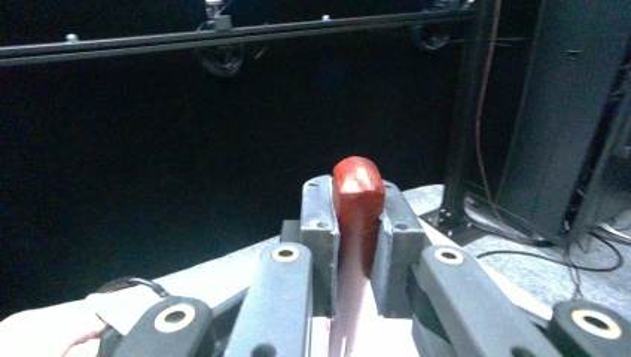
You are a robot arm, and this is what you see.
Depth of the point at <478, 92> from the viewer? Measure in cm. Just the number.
135

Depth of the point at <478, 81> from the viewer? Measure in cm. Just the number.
133

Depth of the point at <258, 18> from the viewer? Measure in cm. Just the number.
95

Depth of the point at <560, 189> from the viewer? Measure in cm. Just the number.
133

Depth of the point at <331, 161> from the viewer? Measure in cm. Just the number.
125

